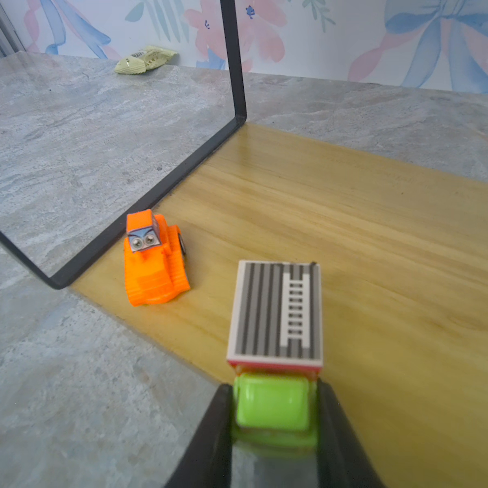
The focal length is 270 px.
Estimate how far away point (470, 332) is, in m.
0.132
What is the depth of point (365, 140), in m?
0.265
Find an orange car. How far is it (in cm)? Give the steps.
Location: (154, 253)
Opposite edges: (124, 260), (184, 252)
Span in pixels = √((184 − 124)² + (260 − 252)²) = 61 px
Physical span ≈ 3.0 cm
Distance from the camera = focal length × physical span ÷ span in pixels = 270 × 3.0 ÷ 61 = 13.3 cm
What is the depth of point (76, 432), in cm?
12.0
